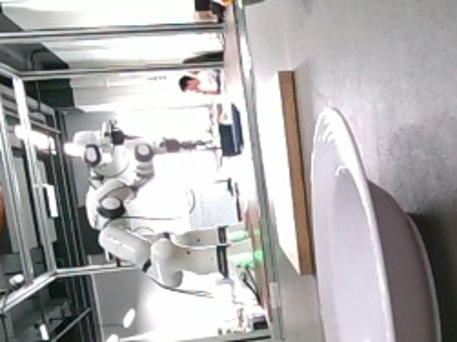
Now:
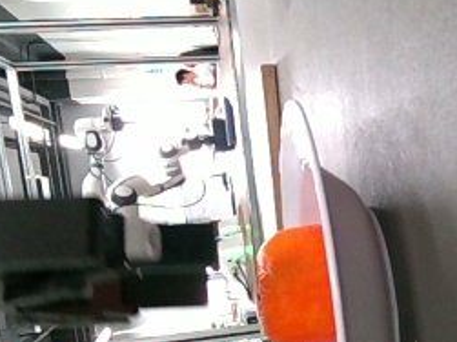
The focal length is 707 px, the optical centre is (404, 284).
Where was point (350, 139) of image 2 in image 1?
[383, 145]
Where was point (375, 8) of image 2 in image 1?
[416, 15]
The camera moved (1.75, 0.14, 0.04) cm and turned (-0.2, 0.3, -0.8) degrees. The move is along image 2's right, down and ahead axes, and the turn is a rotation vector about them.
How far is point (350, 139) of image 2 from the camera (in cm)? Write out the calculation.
Match in image 1: (383, 145)
Lens distortion: small
Without the rotation = (383, 145) rotated by (0.2, -0.3, 0.8) degrees = (381, 142)
Shift in x = 381 - 350 = 31 px
Pixels from centre = 381 - 404 = -23 px
Depth = (focal length · move right - pixels from centre · move ahead) / shift = (707 · 1.75 - (-23) · 0.04) / 31 = (1237.25 - (-0.92)) / 31 = 1238.17 / 31 = 39.9 cm
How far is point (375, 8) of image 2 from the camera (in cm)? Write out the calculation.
Match in image 1: (416, 15)
Lens distortion: small
Without the rotation = (416, 15) rotated by (0.2, -0.3, 0.8) degrees = (416, 12)
Shift in x = 416 - 375 = 41 px
Pixels from centre = 416 - 404 = 12 px
Depth = (focal length · move right - pixels from centre · move ahead) / shift = (707 · 1.75 - 12 · 0.04) / 41 = (1237.25 - 0.48) / 41 = 1236.77 / 41 = 30.2 cm
